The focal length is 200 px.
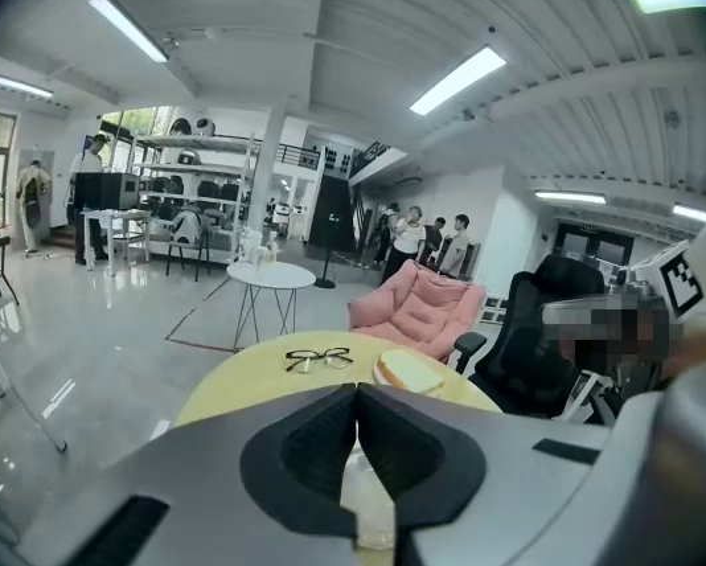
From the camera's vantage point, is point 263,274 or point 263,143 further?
point 263,143

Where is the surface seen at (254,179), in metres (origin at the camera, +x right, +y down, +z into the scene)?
(-1.493, -1.578, 2.655)

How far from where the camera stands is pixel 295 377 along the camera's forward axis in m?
0.339

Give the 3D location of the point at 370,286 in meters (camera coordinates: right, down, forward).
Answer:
(0.325, 0.061, 3.611)

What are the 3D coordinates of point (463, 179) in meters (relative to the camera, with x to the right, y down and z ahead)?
(2.105, -1.987, 3.282)

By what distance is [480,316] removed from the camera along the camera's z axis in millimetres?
3021

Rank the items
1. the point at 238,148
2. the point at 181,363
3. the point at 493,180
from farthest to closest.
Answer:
the point at 493,180
the point at 238,148
the point at 181,363

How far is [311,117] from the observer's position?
2551 millimetres

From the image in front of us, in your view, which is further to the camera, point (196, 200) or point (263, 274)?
point (196, 200)

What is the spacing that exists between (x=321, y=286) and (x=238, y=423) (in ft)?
9.767

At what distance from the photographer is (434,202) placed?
12.958ft

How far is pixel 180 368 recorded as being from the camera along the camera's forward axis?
931 millimetres

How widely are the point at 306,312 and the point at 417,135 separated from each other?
334.2 cm

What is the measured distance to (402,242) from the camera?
2.782 m

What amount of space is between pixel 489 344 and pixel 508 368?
202.3cm

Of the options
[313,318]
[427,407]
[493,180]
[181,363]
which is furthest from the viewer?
[493,180]

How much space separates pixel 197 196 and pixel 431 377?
127.89 inches

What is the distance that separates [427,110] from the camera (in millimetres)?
1620

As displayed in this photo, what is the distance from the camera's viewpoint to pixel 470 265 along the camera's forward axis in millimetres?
3107

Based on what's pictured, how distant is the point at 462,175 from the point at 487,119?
6.068 ft

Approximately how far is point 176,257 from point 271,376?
321.1 cm

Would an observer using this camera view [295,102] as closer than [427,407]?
No

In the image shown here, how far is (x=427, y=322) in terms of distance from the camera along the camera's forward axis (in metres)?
1.283
